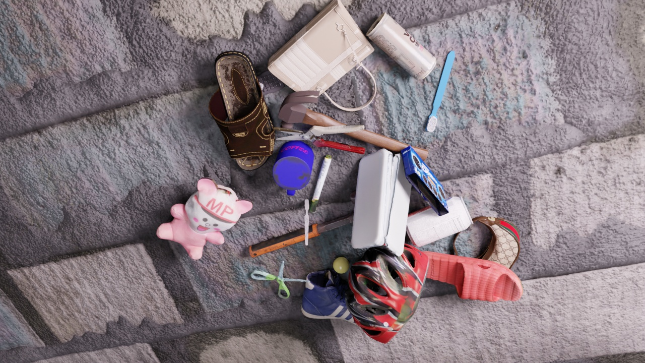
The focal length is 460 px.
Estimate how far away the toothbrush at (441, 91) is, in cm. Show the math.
Edge pixels: (451, 50), (429, 131)
Actual size across the view: about 16.8 cm
Size in pixels = sqrt((451 - 429)^2 + (131 - 50)^2) = 84 px
Depth = focal length * actual size / size in pixels = 460 * 16.8 / 84 = 92.0 cm
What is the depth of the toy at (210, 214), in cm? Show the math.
Edge pixels: (228, 187), (181, 245)
Actual size across the view: about 17.1 cm
Size in pixels = sqrt((228 - 181)^2 + (245 - 187)^2) = 75 px
Depth = focal length * actual size / size in pixels = 460 * 17.1 / 75 = 104.9 cm
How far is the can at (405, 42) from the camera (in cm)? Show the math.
Edge pixels: (374, 22), (430, 73)
Actual size across the view: about 14.2 cm
Size in pixels = sqrt((430 - 374)^2 + (73 - 22)^2) = 76 px
Depth = focal length * actual size / size in pixels = 460 * 14.2 / 76 = 85.9 cm
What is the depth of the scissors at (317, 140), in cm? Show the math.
Edge pixels: (276, 139), (364, 150)
Actual size across the view: about 18.3 cm
Size in pixels = sqrt((364 - 276)^2 + (150 - 139)^2) = 89 px
Depth = focal length * actual size / size in pixels = 460 * 18.3 / 89 = 94.6 cm
